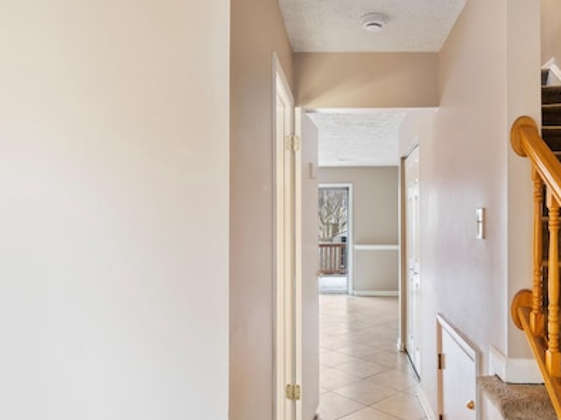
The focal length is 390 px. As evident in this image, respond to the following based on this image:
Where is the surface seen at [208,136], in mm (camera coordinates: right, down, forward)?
(-191, -204, 1152)

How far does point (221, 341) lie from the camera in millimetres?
1116

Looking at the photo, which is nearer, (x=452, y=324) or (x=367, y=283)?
(x=452, y=324)

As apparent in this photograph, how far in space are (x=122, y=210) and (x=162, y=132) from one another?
247 millimetres

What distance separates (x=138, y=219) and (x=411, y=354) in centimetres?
334

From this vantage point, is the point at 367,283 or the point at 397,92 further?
the point at 367,283

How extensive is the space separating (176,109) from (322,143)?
4163 mm

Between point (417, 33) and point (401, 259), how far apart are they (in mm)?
2522

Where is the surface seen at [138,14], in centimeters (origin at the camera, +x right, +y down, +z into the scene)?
(-39, -55, 120)

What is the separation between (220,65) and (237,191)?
36 cm

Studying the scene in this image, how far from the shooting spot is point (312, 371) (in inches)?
101

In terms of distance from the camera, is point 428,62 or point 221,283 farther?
point 428,62

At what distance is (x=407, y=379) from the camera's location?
3298 mm

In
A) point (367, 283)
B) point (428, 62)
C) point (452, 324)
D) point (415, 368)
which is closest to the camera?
point (452, 324)

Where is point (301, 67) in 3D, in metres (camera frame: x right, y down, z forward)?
(0.15, -0.91, 2.56)

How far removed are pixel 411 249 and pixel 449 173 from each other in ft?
5.25

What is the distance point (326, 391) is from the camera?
10.4ft

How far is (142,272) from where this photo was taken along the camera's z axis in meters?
1.17

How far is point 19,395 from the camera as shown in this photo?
4.00ft

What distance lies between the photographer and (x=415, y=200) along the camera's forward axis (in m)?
3.34

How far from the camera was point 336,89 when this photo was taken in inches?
99.5

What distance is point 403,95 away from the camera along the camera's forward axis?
2.49 metres

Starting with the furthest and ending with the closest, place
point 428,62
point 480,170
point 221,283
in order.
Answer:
point 428,62
point 480,170
point 221,283
